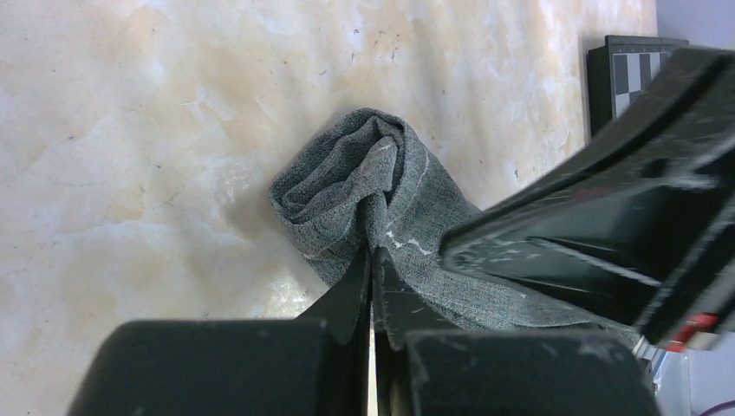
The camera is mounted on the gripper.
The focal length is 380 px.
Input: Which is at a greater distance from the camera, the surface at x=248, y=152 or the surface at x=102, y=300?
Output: surface at x=248, y=152
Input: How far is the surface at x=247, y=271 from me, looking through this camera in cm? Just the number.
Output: 14.9
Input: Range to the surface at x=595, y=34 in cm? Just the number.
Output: 35.3
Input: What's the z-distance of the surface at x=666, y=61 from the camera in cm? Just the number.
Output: 14.0
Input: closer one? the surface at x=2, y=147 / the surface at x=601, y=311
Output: surface at x=2, y=147
